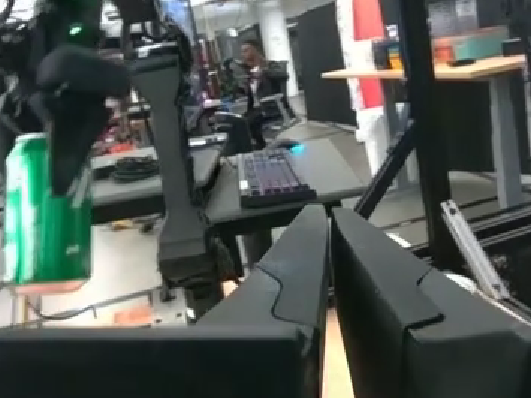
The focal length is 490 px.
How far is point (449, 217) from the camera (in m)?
0.70
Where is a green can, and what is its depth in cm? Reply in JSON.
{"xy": [48, 252], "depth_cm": 37.8}
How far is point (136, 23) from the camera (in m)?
0.62
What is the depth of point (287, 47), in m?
5.00
